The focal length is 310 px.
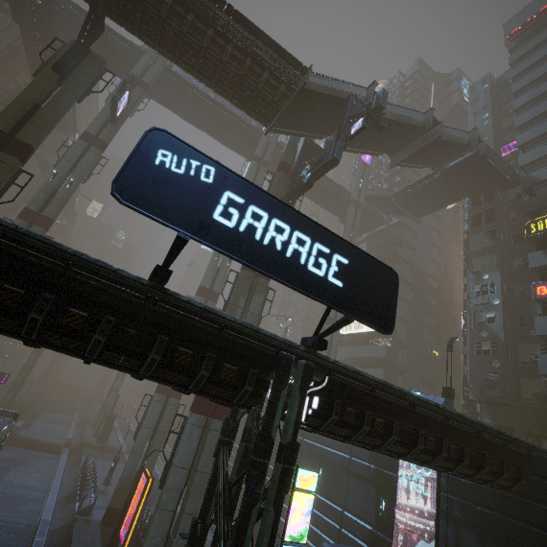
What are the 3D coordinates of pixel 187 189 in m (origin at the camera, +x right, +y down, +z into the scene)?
(-1.85, -1.82, 6.52)

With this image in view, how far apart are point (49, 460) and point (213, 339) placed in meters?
41.0

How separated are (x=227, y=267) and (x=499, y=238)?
2843 cm

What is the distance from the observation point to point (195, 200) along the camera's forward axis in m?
6.56

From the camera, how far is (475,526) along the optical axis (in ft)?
50.0

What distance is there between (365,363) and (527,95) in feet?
122

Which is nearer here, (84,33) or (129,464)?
(84,33)

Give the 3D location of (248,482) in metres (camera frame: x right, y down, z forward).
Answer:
(-0.69, 5.61, 8.54)

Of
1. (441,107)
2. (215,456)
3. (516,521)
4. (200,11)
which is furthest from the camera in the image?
(441,107)

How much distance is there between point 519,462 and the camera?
14.0 meters

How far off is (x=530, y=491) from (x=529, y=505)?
519mm

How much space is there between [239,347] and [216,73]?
59.6 ft

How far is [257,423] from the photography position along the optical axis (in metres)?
9.69

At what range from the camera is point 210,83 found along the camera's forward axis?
65.3 feet

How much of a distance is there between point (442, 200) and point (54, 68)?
38.8 m

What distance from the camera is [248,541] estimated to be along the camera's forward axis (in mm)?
8178

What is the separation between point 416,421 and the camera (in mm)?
11391

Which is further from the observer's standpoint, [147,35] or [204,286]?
[204,286]

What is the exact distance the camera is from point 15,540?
792 inches

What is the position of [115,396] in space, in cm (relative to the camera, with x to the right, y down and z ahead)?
(-2647, 2052, 5223)

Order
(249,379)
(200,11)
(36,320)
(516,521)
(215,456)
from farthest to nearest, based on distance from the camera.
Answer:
(200,11)
(516,521)
(215,456)
(249,379)
(36,320)

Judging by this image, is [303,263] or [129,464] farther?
[129,464]

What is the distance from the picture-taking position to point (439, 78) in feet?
201
